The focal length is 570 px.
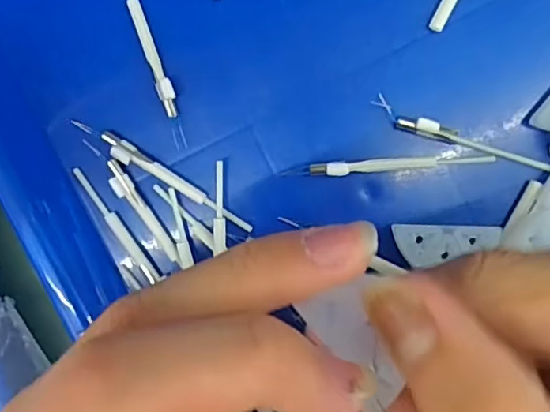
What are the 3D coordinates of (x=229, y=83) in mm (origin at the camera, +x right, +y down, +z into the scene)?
(-18, -49, 226)

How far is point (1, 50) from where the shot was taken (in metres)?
0.220

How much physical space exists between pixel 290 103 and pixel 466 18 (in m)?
0.074

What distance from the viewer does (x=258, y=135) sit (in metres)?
0.229

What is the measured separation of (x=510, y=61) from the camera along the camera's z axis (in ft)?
0.736

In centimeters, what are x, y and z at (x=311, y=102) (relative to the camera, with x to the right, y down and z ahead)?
(1.4, -4.1, 22.8)

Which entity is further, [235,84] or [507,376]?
[235,84]

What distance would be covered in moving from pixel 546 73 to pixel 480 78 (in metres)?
0.024

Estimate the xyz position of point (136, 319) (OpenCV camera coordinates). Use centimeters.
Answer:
(-2.8, 2.3, 11.6)

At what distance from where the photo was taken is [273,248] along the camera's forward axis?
4.70 inches

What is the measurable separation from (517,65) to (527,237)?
66 mm

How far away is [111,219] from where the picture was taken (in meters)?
0.231

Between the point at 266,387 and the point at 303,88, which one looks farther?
the point at 303,88

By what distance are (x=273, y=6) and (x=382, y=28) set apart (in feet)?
0.140

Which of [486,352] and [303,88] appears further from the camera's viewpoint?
[303,88]

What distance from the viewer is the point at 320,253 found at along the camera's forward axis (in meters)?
0.120

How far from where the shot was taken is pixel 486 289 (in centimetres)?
12.3

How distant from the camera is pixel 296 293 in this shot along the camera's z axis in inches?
4.64

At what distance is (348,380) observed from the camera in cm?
11.2

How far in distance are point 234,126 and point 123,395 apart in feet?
0.484

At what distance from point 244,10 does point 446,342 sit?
15.7cm
